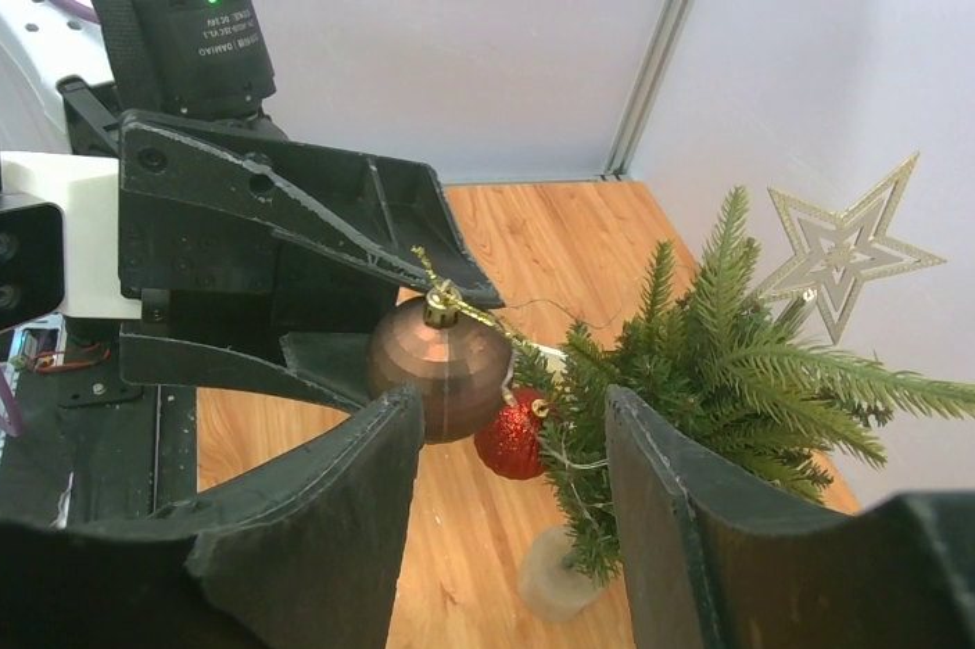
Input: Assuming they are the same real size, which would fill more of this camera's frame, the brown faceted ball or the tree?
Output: The brown faceted ball.
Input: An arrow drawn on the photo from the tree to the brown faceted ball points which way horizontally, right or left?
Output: Left.
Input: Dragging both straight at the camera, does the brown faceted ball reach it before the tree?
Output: Yes.
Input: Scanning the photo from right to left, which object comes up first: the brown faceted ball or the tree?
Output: The tree.
